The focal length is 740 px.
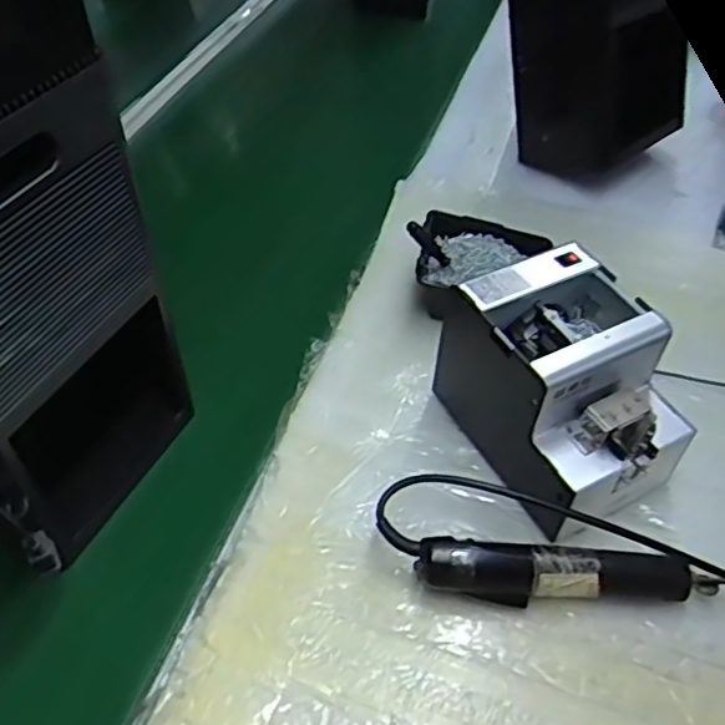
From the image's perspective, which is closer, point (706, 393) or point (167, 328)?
point (167, 328)

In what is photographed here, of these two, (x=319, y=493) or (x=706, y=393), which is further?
(x=706, y=393)

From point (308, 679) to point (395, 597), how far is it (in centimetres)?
8.9

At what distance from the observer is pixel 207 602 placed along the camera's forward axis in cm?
55.8

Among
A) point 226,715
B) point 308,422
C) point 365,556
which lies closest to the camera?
point 226,715

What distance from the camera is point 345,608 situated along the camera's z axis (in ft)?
1.815

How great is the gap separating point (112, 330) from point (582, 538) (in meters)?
0.400

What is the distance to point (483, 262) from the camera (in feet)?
2.455

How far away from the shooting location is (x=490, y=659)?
531mm

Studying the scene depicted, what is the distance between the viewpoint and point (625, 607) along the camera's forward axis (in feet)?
1.823

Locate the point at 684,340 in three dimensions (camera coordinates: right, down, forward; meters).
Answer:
(0.318, -0.022, 0.728)

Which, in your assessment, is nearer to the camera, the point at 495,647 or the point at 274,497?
the point at 495,647

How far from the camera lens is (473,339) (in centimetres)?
58.8

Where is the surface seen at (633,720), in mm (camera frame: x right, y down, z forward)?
(186, 246, 506)

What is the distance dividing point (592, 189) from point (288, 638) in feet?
2.200

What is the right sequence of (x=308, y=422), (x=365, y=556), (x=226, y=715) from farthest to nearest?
(x=308, y=422) > (x=365, y=556) > (x=226, y=715)

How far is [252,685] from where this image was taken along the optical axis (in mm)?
513

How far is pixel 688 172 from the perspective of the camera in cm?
92.7

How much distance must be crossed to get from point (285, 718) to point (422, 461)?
0.241m

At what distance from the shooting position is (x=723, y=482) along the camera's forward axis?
635 mm

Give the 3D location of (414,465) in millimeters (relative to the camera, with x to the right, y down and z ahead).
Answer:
(46, 91, 650)

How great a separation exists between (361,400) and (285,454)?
93 mm

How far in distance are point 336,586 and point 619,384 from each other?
10.57 inches
